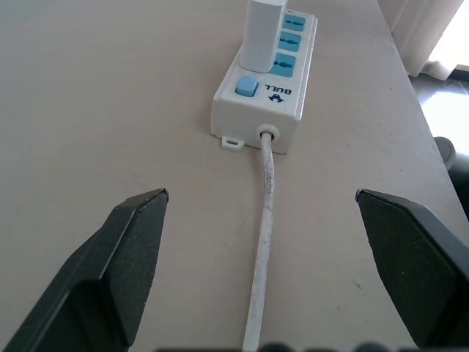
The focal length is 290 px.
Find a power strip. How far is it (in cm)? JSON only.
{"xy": [254, 103], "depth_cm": 18.0}
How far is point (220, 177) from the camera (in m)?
0.182
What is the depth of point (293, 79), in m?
0.200
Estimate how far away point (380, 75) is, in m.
0.286
